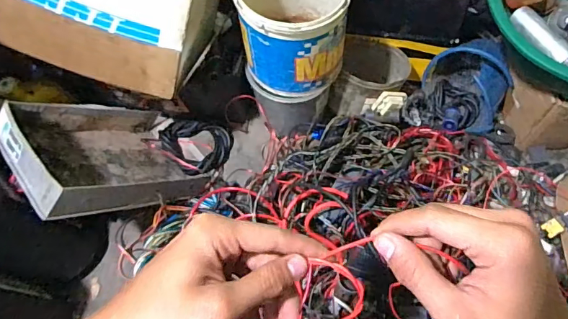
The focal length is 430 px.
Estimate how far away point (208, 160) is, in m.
0.88
